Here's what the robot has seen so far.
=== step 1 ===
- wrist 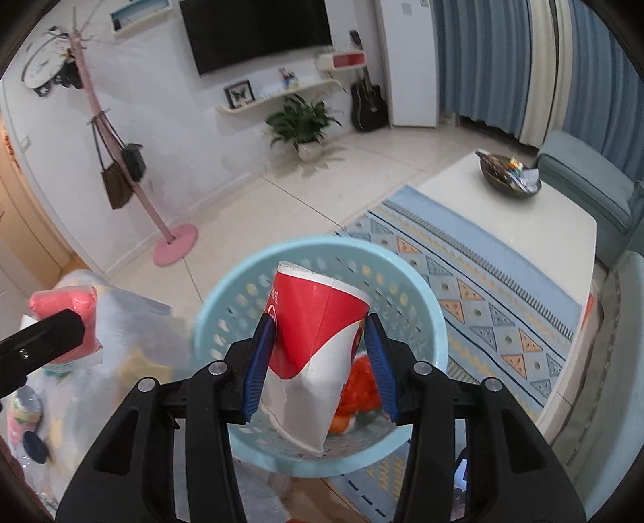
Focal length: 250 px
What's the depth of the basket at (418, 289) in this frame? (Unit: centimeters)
24.0
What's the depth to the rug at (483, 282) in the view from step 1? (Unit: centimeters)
50.0
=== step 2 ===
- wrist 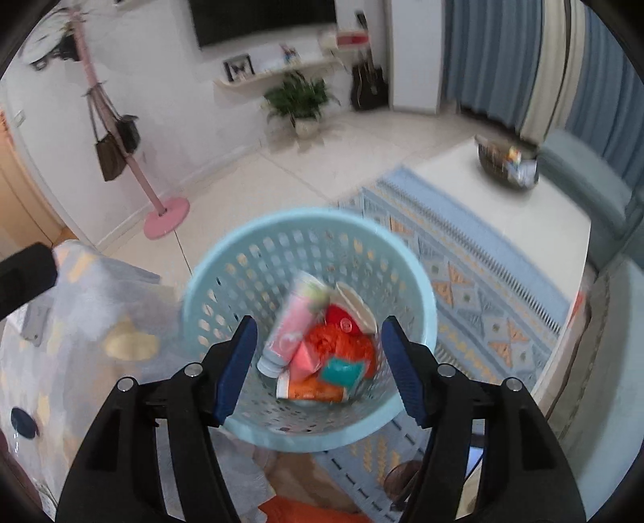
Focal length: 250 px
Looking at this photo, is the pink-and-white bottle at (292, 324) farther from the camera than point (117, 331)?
Yes.
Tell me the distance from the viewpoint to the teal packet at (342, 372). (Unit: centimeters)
32.4
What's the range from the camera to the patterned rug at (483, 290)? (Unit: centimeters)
48.0
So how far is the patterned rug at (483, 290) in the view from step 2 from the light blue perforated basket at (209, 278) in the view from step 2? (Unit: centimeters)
54.7
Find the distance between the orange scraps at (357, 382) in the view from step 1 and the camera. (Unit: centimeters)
33.0
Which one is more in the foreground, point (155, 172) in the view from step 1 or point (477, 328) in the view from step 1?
point (477, 328) in the view from step 1
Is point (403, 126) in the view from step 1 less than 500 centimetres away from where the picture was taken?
Yes.
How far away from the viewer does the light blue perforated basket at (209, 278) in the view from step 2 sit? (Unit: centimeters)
27.7
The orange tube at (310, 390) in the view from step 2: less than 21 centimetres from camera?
No.
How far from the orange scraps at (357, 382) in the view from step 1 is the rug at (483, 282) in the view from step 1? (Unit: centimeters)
39.5
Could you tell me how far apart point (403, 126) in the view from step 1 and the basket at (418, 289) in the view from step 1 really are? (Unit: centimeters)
239.6
